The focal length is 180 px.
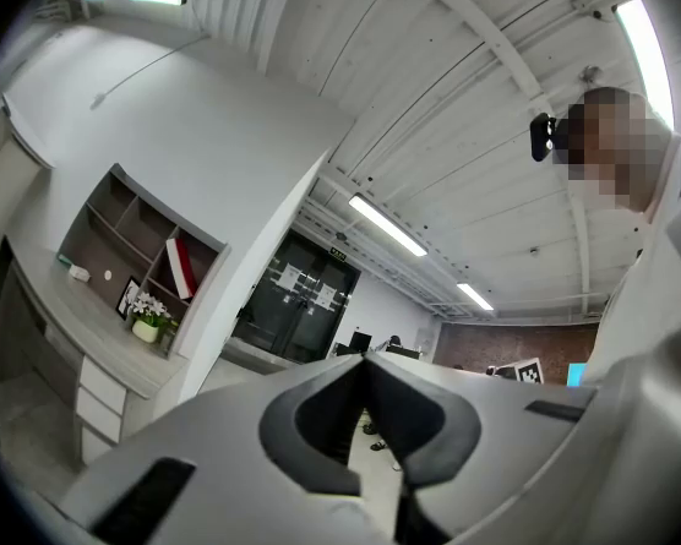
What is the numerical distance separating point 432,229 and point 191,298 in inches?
101.84

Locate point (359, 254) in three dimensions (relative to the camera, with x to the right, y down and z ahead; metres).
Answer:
(0.402, -0.389, 3.867)

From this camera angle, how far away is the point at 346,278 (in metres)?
4.025

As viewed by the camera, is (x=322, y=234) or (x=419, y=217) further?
(x=322, y=234)

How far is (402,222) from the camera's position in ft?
8.038

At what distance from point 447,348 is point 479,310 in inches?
54.35

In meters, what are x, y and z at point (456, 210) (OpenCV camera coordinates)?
(1.322, -0.712, 1.823)

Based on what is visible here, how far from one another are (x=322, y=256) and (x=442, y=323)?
397.9 centimetres

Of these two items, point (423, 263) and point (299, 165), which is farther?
point (423, 263)

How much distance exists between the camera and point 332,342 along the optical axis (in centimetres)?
370.5

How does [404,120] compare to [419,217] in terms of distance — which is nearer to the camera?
[404,120]

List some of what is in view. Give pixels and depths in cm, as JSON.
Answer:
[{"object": "book", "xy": [181, 267], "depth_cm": 66.1}]

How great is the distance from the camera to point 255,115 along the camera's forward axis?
1.007m

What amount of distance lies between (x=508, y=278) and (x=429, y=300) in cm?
217.2

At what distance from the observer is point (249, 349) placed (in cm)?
308.5

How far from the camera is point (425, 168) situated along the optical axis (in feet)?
5.118

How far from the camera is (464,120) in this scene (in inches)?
38.78

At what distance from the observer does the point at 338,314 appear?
12.686ft
